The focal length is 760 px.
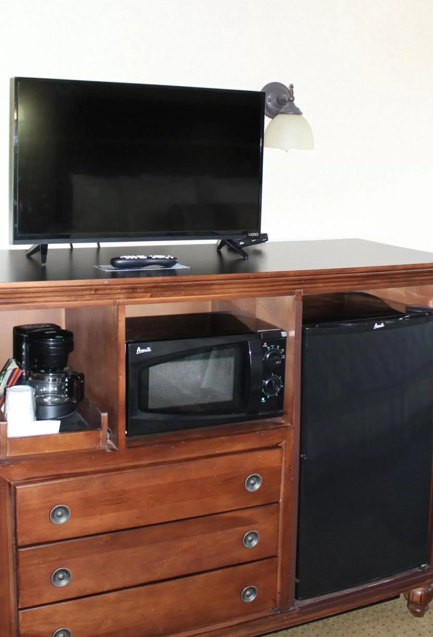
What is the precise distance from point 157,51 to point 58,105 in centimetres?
53

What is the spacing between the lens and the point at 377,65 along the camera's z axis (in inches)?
104

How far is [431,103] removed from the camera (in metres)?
2.79

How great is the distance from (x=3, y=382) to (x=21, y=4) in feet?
3.43

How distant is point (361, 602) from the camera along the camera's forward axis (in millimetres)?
2213

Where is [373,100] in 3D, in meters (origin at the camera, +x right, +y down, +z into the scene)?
(0.55, -0.76, 2.67)

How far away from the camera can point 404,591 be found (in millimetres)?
2299

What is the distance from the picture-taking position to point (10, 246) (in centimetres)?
222

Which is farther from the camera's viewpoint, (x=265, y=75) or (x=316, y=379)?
(x=265, y=75)

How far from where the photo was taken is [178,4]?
230cm

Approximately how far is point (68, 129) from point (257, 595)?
4.36 feet

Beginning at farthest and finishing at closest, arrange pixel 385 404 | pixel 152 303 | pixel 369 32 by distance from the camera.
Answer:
pixel 369 32
pixel 385 404
pixel 152 303

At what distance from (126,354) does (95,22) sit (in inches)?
40.1

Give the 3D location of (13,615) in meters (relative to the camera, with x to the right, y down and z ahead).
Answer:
(-0.48, 0.70, 1.78)

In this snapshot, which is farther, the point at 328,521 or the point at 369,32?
the point at 369,32

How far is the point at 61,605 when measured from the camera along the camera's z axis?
1.82 m

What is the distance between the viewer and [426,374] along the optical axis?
2229 millimetres

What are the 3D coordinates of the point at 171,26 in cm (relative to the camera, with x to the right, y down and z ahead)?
(-13, -88, 230)

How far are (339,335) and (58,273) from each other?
76 cm

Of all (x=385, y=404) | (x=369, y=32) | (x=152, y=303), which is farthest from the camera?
(x=369, y=32)

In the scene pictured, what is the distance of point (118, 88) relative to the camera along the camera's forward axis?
1958 millimetres

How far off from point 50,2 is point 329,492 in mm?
1570
